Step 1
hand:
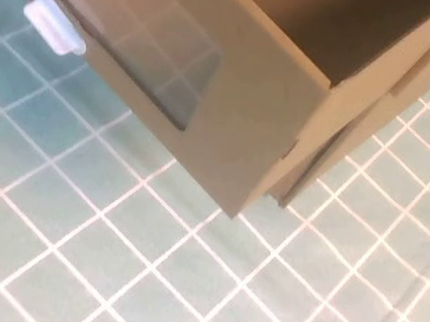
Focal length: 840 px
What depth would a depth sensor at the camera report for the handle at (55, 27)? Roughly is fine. 17 in.
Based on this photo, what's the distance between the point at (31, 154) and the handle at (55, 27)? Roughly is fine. 6 in.
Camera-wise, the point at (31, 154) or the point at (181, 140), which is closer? The point at (181, 140).
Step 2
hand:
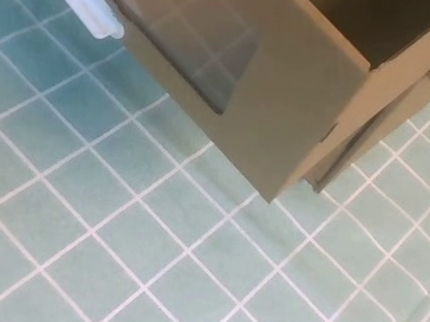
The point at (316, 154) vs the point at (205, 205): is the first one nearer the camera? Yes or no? Yes.
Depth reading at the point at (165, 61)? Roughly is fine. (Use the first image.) 16 in.
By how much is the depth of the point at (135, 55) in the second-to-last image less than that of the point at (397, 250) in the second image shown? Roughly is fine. 7 in.
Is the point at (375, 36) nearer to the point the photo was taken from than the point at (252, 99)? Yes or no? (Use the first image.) No.
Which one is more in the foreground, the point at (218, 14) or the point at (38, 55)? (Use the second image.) The point at (218, 14).
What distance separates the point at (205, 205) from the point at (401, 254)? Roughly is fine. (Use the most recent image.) 6 in.
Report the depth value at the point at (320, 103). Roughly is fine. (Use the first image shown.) 13 in.
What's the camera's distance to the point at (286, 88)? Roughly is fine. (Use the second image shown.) 14 in.
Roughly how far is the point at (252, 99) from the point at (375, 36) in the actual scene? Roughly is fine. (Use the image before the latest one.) 8 in.
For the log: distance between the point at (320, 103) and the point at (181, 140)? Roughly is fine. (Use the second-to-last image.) 5 in.
